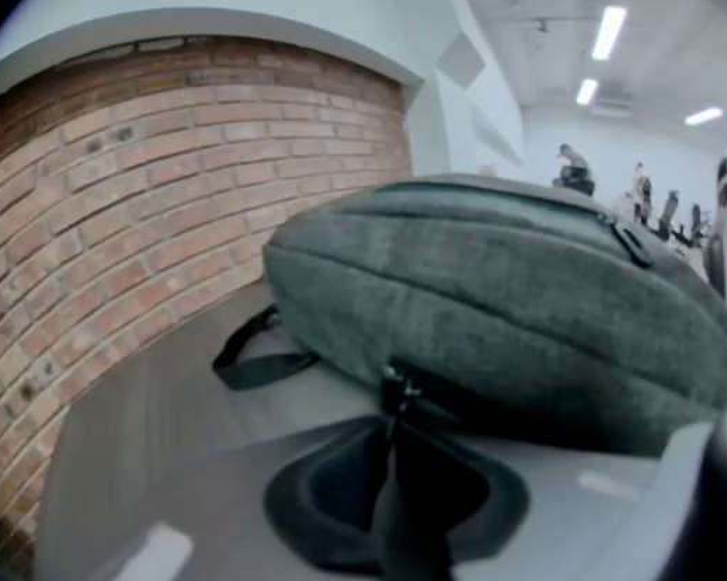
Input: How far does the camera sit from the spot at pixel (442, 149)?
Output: Its depth is about 83.4cm.
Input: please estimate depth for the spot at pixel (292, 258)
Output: It's 16.0cm away.
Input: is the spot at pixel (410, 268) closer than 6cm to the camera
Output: No
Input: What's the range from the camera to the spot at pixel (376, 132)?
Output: 76.2cm, roughly.
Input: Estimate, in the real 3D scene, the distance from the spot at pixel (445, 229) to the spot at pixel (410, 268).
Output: About 2.6cm.
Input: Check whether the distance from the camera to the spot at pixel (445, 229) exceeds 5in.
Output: No
